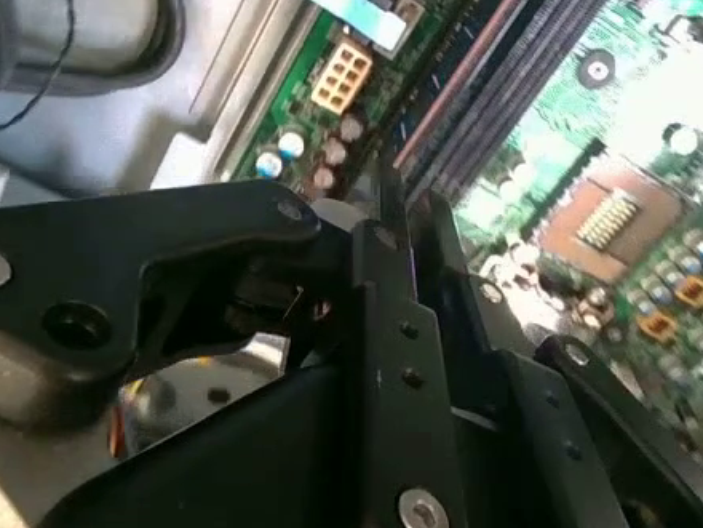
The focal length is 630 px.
**Order the spot at pixel column 117, row 36 and the spot at pixel column 413, row 111 by distance to the camera: which is closest?**
the spot at pixel column 413, row 111

**Order the spot at pixel column 534, row 452 and the spot at pixel column 555, row 354 by distance to the camera: which is closest?**
the spot at pixel column 534, row 452

**Order the spot at pixel column 173, row 442 and the spot at pixel column 628, row 445 by distance to the camera: which is closest?**
the spot at pixel column 173, row 442

